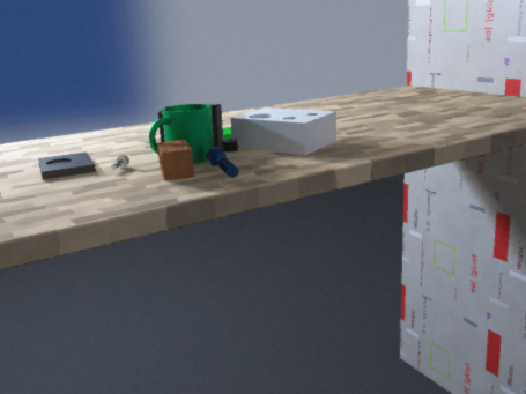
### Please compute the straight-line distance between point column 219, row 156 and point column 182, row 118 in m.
0.08 m

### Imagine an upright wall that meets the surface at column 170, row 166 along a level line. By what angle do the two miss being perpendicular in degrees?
90 degrees

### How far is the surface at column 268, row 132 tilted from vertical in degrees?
0 degrees

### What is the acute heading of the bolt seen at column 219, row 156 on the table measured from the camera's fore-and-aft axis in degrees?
18 degrees

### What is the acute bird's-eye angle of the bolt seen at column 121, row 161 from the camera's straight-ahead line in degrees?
11 degrees

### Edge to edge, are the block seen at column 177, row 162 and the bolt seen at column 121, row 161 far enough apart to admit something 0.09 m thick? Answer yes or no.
no

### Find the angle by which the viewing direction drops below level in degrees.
18 degrees

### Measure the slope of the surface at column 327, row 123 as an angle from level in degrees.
89 degrees

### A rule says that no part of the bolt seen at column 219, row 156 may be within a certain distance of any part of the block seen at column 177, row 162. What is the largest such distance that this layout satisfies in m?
0.03 m

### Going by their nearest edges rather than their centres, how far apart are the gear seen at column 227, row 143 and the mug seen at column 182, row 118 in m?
0.02 m

